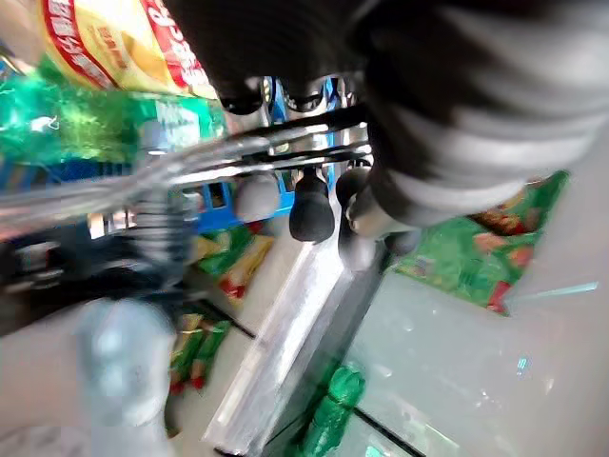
The point at [150, 70] appears at a camera distance of 21 cm.
Of the pair the point at [528, 174] and the point at [77, 144], the one farther out is the point at [77, 144].
Between the point at [262, 124] and the point at [491, 168], the one lying at greater depth is the point at [262, 124].
